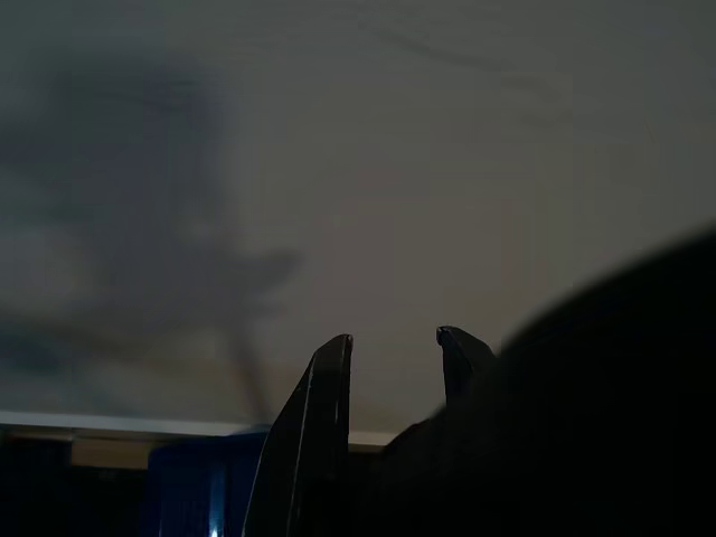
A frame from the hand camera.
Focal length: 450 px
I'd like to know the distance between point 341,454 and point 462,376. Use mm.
37 millimeters
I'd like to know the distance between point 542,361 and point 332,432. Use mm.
40 millimeters
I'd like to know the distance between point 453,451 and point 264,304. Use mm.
249 millimeters
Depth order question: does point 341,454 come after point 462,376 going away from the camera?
nope
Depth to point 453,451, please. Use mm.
85 millimeters
